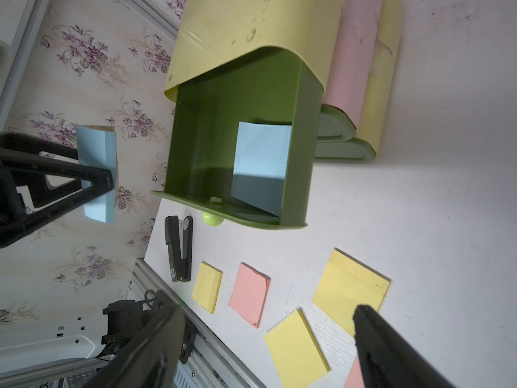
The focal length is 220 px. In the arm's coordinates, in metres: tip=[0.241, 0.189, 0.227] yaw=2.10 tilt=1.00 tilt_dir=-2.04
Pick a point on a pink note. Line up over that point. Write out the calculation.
Pink note: at (247, 301)
Spot straight below the gripper: (386, 290)
Error right in the image: about -0.225 m
Error up in the image: about -0.028 m
Image right, in the arm's axes = (cos(yaw), sin(yaw)) = (cos(2.10), sin(2.10)) = (-0.505, 0.863)
Image up, in the arm's axes = (-sin(yaw), cos(yaw)) = (-0.863, -0.505)
Move = error right * image right + error up * image up = -0.225 * (-0.505, 0.863) + (-0.028) * (-0.863, -0.505) = (0.138, -0.180) m
New position = tip + move = (0.241, 0.189) + (0.138, -0.180) = (0.379, 0.009) m
Distance to move = sqrt(0.138^2 + (-0.180)^2) = 0.227 m
Already lined up (within 0.02 m)? 0.227 >= 0.02, so no
